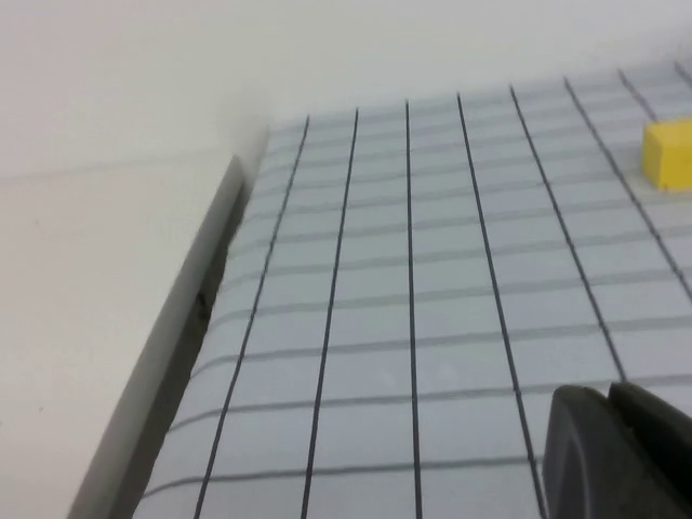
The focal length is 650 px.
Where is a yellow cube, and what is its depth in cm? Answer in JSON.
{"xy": [670, 154], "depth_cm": 44.8}
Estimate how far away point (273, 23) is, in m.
0.623
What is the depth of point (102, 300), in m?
0.488
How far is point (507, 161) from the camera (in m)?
0.548
